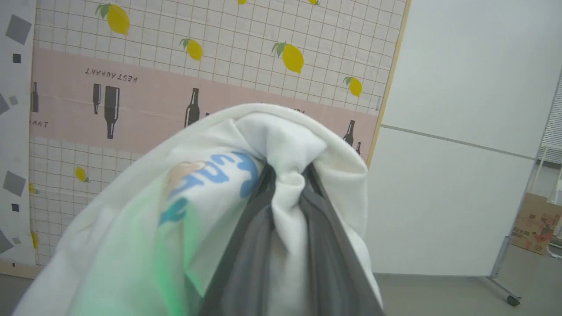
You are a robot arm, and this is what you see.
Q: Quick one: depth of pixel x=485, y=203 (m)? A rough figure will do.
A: 1.24 m.
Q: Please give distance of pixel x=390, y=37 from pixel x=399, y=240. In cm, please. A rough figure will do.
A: 105 cm.
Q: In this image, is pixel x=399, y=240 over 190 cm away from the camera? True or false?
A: False.
